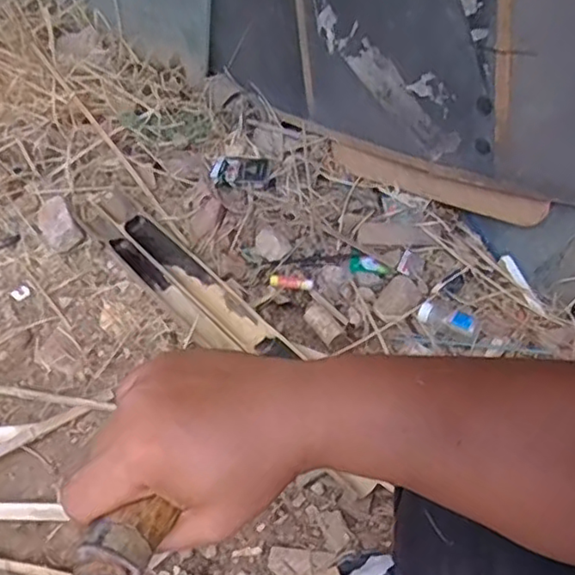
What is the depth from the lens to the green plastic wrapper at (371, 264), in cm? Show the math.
Opposite edges: (348, 265), (390, 270)
Physical size across the view ~ 6.9 cm
Size in the image = sqrt((390 - 348)**2 + (270 - 265)**2) = 42 px
Focal length ~ 630 px
Depth = focal length * physical size / size in the image = 630 * 6.9 / 42 = 103.5 cm
